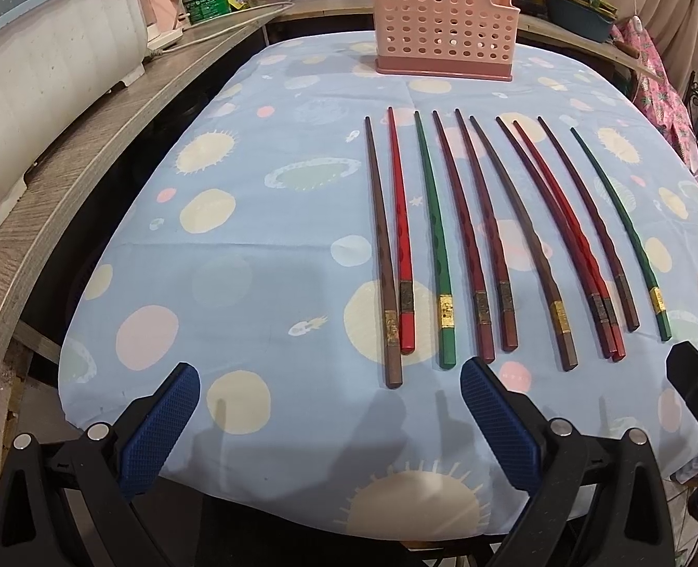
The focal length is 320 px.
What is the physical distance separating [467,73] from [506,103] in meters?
0.081

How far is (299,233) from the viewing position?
206 mm

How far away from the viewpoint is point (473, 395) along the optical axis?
0.104 metres

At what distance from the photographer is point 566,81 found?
33.3 cm

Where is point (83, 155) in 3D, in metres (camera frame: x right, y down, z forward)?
(-0.239, -0.114, 0.198)

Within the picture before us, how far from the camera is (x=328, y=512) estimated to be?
119 millimetres

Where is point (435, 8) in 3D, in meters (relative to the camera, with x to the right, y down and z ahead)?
(0.107, -0.312, 0.255)

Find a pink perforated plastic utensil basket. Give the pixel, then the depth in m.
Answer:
(444,27), 0.275 m

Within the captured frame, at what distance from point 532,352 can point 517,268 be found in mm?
54

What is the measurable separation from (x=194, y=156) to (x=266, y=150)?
0.265ft

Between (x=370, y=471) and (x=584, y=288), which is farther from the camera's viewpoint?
(x=584, y=288)

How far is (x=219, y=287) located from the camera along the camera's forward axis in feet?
0.617

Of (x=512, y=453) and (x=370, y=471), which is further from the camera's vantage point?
(x=370, y=471)

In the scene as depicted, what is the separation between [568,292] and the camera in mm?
165

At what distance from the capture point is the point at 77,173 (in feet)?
0.597

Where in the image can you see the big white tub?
[14, 102]

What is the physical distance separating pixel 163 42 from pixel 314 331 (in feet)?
1.943

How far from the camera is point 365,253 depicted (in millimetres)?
193

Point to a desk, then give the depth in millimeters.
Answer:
(275, 253), 199 millimeters

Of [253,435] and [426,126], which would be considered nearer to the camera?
[253,435]
